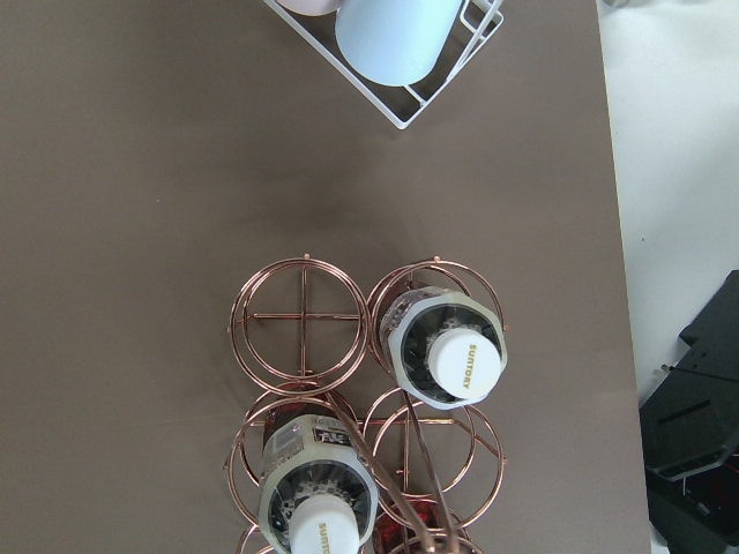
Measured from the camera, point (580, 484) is 47.2 cm away.
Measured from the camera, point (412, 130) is 46.2 cm away.
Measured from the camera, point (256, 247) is 44.6 cm away.
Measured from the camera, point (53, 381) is 42.6 cm away.
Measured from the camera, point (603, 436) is 47.5 cm away.
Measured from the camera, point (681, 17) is 59.3 cm away.
